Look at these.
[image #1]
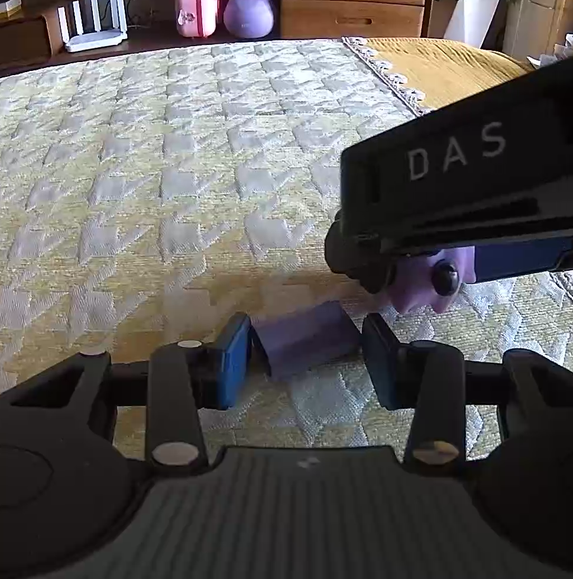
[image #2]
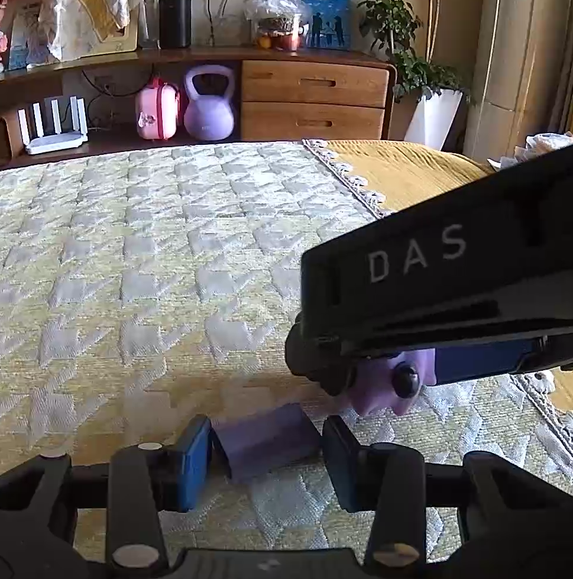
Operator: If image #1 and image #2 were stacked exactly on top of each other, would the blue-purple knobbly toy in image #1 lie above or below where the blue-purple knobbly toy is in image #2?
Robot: above
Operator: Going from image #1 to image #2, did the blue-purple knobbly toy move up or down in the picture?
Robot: down
